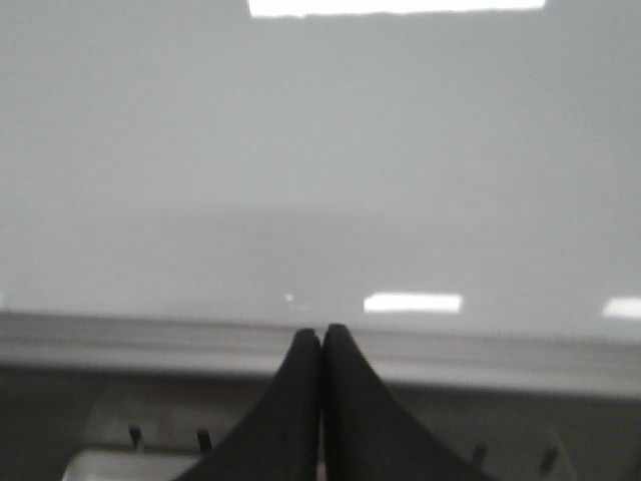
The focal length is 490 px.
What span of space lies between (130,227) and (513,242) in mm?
152

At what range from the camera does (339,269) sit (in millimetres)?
196

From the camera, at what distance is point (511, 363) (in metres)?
0.19

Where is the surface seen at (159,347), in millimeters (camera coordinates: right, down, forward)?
(-64, 46, 192)

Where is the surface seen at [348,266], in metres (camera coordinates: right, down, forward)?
(0.009, 0.014, 0.196)

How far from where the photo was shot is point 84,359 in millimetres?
189

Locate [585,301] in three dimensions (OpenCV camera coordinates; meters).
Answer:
(0.100, 0.027, 0.191)

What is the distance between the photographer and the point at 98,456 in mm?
305

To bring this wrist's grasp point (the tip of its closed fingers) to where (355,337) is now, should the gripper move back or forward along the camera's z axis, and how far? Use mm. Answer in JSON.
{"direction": "forward", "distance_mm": 77}

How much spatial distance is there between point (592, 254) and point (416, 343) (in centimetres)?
7.6

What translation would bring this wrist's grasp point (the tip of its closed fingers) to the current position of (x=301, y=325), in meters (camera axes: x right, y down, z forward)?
(-0.010, 0.006, 0.078)

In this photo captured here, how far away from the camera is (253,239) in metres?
0.20

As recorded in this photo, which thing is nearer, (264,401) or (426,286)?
(264,401)

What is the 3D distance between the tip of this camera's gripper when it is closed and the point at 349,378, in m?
0.03

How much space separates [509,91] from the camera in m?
0.20

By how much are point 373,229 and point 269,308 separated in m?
0.05

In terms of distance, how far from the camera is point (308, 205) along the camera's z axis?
197 mm

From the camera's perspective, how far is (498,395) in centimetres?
18.6

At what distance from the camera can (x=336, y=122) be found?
19.9 cm

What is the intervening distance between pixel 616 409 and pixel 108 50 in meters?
0.25

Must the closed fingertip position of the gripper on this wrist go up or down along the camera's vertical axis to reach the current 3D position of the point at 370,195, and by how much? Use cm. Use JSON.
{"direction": "up", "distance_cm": 4.6}

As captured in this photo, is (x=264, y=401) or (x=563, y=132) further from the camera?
(x=563, y=132)

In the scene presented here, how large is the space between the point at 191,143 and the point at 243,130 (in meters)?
0.02

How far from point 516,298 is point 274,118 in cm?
11.9

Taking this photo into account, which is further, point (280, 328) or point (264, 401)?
point (280, 328)
